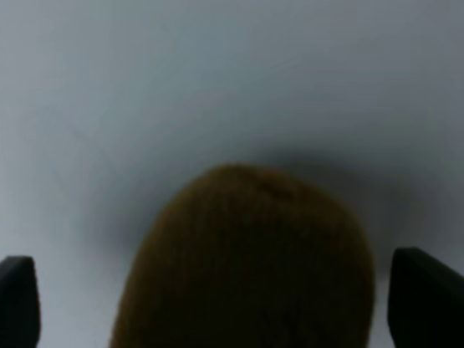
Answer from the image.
Input: Find the left/right offset of the kiwi near (251,264) relative to the tips of the gripper. [cm] Number only. Count right as positive.
Output: +0.7
Input: distance camera the kiwi near (251,264)
[cm] Number only.
Output: 10.6
Input: In the wrist cam view, is the kiwi near (251,264) up or down from where the gripper points, and by how much in cm? Number only. Positive means up.
Output: +1.1
